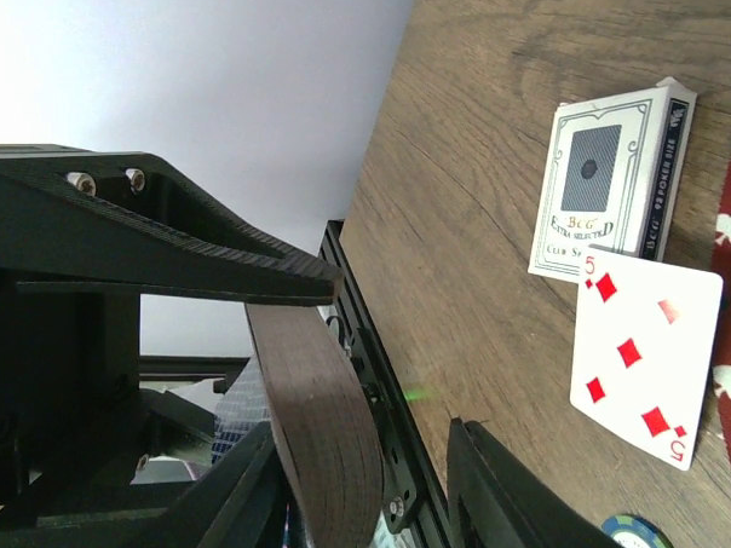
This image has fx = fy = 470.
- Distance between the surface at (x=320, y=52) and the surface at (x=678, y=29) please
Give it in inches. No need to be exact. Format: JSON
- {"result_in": 16}
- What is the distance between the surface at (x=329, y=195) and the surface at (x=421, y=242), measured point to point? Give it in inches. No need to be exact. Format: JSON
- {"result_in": 11}
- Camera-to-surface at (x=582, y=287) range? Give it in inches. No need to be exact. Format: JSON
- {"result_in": 9}
